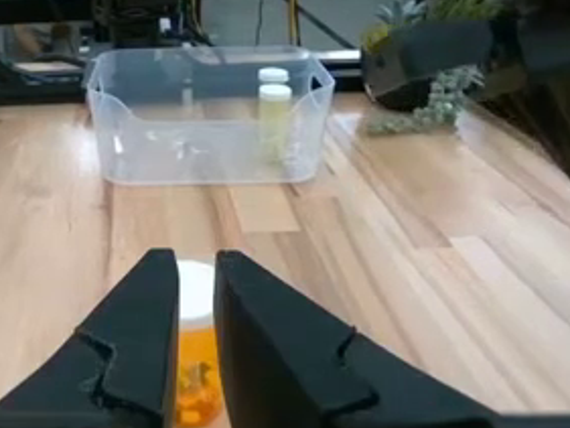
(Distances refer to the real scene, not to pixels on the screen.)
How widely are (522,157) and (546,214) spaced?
11.1cm

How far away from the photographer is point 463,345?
0.381 meters

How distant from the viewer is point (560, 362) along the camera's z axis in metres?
0.377

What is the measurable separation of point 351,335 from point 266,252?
371 millimetres

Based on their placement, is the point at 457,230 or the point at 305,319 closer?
the point at 305,319

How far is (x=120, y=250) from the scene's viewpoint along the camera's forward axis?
43.9 centimetres

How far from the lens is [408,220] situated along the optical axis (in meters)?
0.507

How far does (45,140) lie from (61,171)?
7.8cm

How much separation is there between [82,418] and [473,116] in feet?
2.346

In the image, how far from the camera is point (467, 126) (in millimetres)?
690

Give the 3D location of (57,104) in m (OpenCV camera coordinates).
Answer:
(-0.251, -0.121, 0.698)

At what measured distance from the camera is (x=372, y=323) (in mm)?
392

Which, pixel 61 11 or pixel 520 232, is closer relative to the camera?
pixel 520 232

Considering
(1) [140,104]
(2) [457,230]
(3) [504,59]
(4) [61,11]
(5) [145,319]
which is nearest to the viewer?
(5) [145,319]

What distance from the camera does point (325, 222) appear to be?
0.495m

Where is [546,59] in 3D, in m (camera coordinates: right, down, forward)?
(0.094, -0.058, 0.266)

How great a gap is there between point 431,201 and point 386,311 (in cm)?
15.7

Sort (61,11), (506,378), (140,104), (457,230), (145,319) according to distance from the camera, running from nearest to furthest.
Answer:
(145,319)
(506,378)
(457,230)
(140,104)
(61,11)

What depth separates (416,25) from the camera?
267mm

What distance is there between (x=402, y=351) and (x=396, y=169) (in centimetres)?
24.1

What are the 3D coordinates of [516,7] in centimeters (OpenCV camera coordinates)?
(8.9, -8.2, 28.0)

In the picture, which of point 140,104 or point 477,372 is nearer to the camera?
point 477,372

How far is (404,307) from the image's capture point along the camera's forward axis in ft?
1.342
